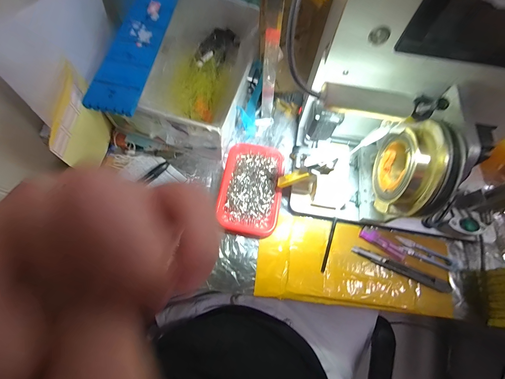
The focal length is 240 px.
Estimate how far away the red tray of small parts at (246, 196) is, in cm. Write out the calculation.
Edge pixels: (249, 143), (249, 237)
Physical size across the view ≈ 16.9 cm
Apparent size = 237 − 143 = 94 px
Depth = focal length × physical size / apparent size = 240 × 16.9 / 94 = 43.1 cm
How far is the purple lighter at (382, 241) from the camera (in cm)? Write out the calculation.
Edge pixels: (361, 229), (405, 257)
Physical size across the view ≈ 8.8 cm
Apparent size = √((405 − 361)² + (257 − 229)²) = 52 px
Depth = focal length × physical size / apparent size = 240 × 8.8 / 52 = 40.6 cm
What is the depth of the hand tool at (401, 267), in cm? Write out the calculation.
Edge pixels: (351, 250), (451, 290)
Physical size across the view ≈ 17.6 cm
Apparent size = √((451 − 351)² + (290 − 250)²) = 108 px
Depth = focal length × physical size / apparent size = 240 × 17.6 / 108 = 39.1 cm
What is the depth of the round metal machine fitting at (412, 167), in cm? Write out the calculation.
Edge pixels: (419, 121), (419, 217)
Physical size across the view ≈ 11.6 cm
Apparent size = 217 − 121 = 96 px
Depth = focal length × physical size / apparent size = 240 × 11.6 / 96 = 29.0 cm
